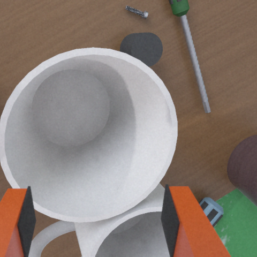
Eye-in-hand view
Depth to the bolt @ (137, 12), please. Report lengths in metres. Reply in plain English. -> In camera coordinates, the bolt @ (137, 12) has a depth of 0.206 m.
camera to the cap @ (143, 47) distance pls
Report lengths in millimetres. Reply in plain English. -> Looking through the camera, the cap @ (143, 47) is about 193 mm away.
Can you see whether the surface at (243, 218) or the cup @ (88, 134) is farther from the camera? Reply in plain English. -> As for the surface at (243, 218) and the cup @ (88, 134), the farther away is the surface at (243, 218).
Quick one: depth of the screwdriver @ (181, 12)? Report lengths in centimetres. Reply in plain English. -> The estimated depth of the screwdriver @ (181, 12) from the camera is 20.9 cm.
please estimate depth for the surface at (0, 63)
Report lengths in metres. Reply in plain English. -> The estimated depth of the surface at (0, 63) from the camera is 0.189 m.
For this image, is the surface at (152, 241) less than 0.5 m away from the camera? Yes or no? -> Yes
